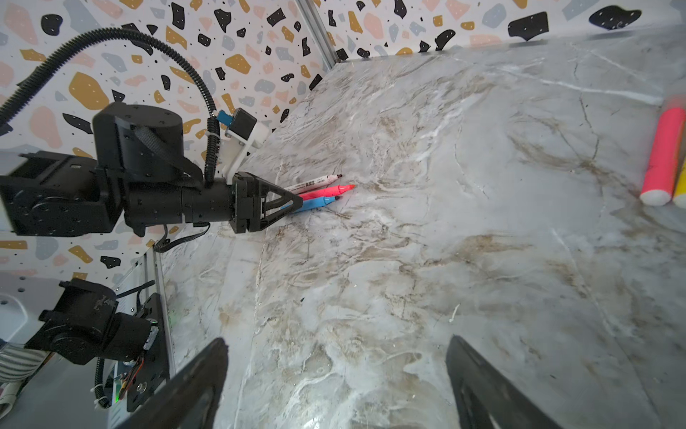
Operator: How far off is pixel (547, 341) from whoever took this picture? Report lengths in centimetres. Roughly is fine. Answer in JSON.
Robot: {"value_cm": 19}
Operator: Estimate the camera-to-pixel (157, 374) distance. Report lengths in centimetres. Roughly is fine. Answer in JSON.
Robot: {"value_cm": 36}
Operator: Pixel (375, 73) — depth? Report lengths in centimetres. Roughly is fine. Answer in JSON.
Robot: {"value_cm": 58}
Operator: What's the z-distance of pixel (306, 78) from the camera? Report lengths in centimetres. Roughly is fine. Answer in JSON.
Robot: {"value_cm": 76}
